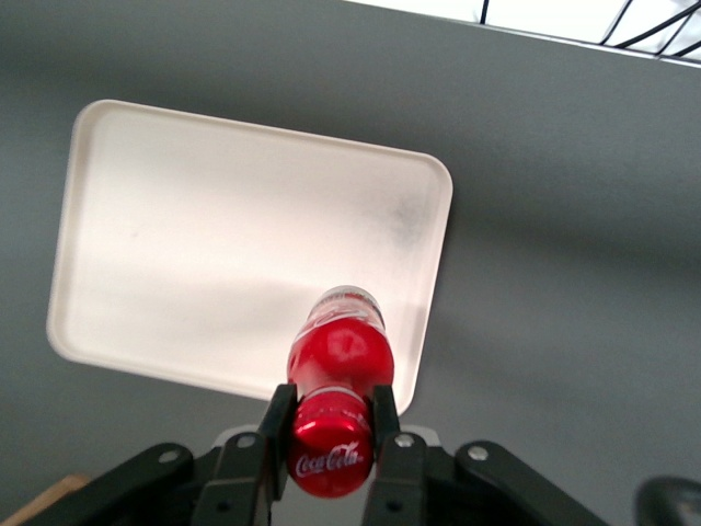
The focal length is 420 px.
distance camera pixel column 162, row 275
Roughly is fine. 43 cm.
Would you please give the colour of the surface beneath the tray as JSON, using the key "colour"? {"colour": "grey"}
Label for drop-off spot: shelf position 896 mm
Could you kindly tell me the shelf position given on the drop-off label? 896 mm
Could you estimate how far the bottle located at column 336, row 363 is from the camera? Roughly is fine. 16 cm.
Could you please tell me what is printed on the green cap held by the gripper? The cap is red; it says Coca-Cola.
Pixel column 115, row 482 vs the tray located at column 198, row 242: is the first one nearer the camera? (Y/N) Y.
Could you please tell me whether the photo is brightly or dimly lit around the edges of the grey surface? Rather dimly lit
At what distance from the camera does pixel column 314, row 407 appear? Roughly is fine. 12 cm.
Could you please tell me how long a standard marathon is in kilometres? About 42.2 km
